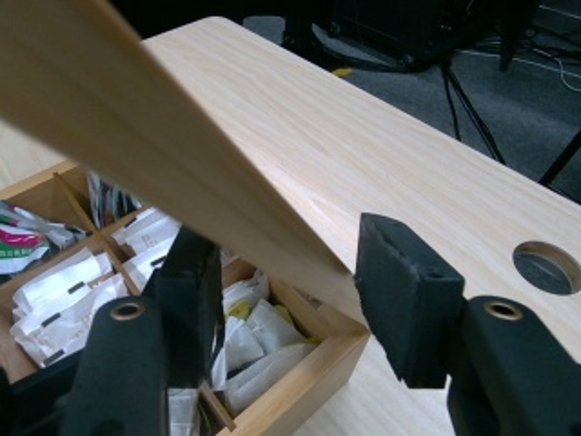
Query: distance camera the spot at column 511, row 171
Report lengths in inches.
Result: I'd say 15.6 in.
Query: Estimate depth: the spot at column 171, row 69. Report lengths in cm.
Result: Estimated at 49.4 cm.
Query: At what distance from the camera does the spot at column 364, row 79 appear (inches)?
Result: Close to 64.8 in.
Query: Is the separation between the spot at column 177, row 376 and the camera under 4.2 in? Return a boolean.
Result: True
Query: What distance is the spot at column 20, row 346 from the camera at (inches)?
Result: Depth: 8.2 in.
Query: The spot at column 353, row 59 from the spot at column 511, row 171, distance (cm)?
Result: That's roughly 144.2 cm.
